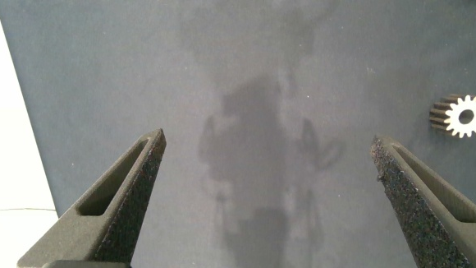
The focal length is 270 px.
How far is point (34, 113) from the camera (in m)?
0.302
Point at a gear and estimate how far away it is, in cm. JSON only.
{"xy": [458, 116], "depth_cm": 27.1}
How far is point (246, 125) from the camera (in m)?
0.298
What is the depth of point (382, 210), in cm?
31.6
